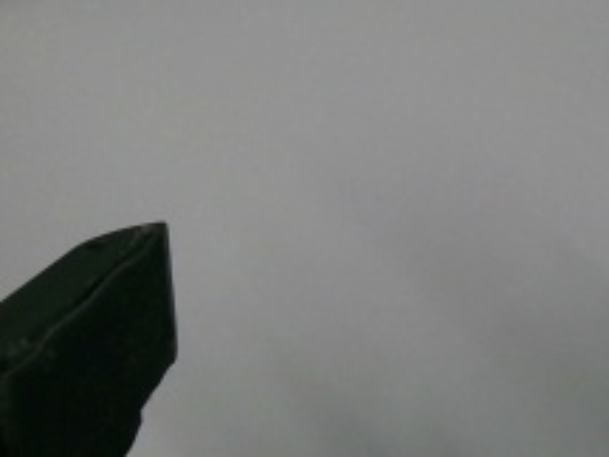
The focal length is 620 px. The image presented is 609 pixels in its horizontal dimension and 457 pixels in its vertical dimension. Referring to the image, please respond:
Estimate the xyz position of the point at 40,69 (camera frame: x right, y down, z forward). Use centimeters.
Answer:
(-11.7, -7.2, 29.1)

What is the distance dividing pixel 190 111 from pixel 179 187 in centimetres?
4.2

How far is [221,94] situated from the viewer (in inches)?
10.23

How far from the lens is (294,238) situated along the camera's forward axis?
0.21m

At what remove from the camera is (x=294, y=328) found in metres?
0.18

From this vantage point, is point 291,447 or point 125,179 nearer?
point 291,447

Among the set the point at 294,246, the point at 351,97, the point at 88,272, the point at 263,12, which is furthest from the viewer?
the point at 263,12

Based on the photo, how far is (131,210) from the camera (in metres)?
0.23

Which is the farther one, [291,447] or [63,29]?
[63,29]

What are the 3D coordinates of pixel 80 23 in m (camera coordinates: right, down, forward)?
(-0.107, -0.099, 0.310)

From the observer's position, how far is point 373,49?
0.858 feet

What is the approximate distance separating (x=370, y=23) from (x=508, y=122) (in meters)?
0.09

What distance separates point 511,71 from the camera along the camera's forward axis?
238mm

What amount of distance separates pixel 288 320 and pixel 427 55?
0.438ft

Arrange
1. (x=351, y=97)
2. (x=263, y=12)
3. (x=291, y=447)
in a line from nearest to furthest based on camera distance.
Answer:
(x=291, y=447), (x=351, y=97), (x=263, y=12)

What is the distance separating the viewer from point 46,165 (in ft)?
0.82

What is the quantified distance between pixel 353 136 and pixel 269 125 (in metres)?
0.04

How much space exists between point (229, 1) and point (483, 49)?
0.423ft

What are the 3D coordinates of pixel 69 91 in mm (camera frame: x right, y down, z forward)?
(-99, -59, 277)

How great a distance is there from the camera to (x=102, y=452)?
0.08m

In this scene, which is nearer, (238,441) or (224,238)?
(238,441)

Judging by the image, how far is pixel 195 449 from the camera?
0.17 meters
